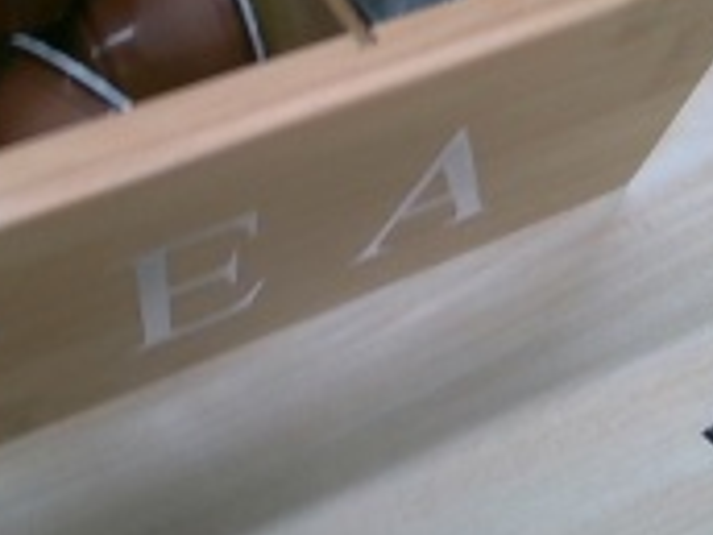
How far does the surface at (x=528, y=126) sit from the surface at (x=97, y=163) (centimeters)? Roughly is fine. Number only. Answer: 9
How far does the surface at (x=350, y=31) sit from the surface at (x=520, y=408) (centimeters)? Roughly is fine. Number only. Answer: 9
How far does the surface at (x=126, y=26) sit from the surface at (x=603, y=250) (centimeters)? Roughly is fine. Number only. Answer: 12
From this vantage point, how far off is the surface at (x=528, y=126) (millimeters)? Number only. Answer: 174
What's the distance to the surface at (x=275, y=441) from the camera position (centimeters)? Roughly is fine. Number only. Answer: 18
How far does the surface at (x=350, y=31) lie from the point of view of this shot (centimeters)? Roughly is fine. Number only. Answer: 14
